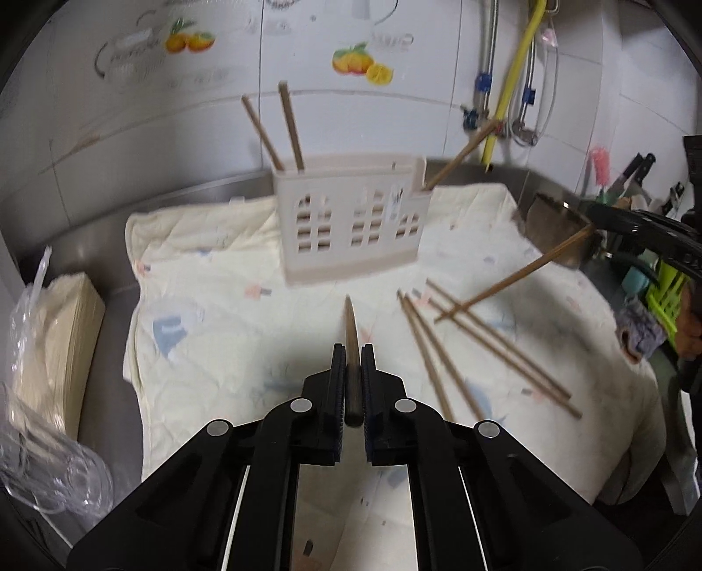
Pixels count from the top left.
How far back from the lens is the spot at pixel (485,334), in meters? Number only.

0.283

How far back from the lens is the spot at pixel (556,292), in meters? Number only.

0.349

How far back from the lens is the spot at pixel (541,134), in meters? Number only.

0.487

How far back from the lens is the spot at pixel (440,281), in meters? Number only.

0.353

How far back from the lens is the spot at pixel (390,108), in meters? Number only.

0.358

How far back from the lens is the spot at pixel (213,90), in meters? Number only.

0.241

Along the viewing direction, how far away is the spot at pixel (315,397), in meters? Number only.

0.088

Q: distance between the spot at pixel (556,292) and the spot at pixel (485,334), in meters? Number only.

0.197

